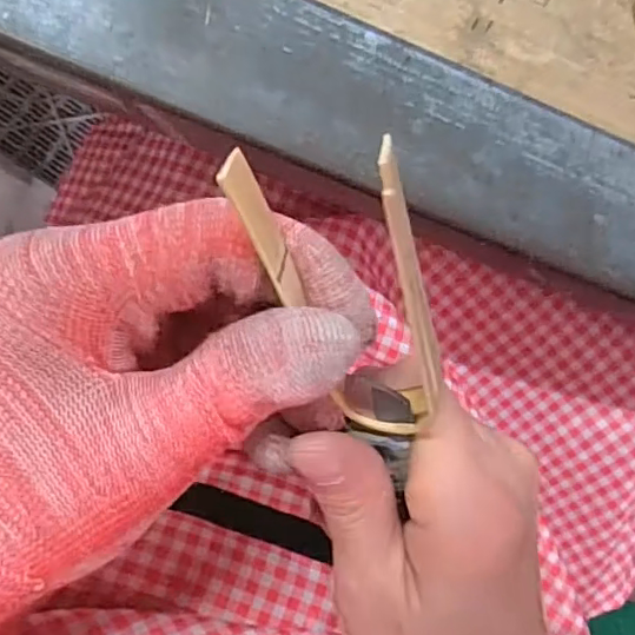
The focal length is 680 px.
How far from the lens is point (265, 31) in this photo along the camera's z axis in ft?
0.79

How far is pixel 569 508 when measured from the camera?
374 mm

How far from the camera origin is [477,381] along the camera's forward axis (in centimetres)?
36.3

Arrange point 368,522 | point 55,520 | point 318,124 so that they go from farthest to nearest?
point 318,124 > point 368,522 > point 55,520

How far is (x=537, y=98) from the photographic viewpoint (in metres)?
0.25

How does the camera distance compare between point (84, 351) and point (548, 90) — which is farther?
point (548, 90)

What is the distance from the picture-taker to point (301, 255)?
15.4cm

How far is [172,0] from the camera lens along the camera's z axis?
23.9 centimetres

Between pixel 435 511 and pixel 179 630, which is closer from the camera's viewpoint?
pixel 435 511

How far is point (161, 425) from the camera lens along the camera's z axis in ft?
0.49

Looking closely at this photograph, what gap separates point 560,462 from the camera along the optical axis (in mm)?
369

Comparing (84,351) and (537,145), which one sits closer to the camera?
(84,351)

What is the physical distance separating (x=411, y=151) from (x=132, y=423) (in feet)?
0.48

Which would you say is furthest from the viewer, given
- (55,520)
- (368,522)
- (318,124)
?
(318,124)

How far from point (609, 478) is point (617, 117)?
0.20 m

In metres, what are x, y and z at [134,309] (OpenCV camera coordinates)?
(-0.040, -0.002, 0.152)

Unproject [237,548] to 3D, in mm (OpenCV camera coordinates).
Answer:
(-32, 93, 277)

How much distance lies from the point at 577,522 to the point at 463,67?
0.26 meters

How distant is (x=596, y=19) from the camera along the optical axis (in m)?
0.26

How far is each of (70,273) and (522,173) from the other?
0.17 metres

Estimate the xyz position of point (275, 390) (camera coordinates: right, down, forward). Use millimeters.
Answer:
(-9, 16, 149)

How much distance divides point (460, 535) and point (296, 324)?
66 mm

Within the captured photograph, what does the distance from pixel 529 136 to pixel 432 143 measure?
3.8 cm
